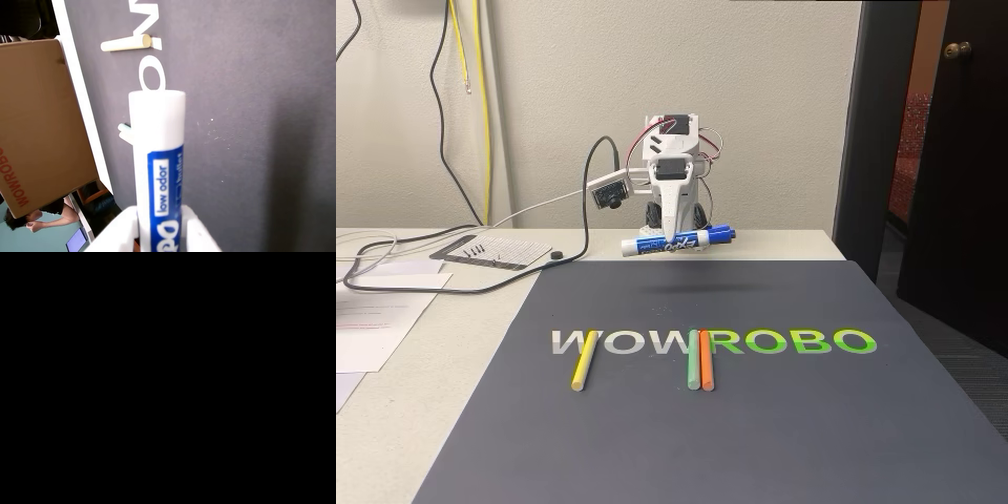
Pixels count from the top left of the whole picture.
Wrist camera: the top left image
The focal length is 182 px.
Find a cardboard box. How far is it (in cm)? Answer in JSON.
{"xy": [42, 121], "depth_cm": 44.1}
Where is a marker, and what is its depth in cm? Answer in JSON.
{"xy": [157, 157], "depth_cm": 6.6}
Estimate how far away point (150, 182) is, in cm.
7.0
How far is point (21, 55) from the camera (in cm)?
38.6
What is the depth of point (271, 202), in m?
0.109
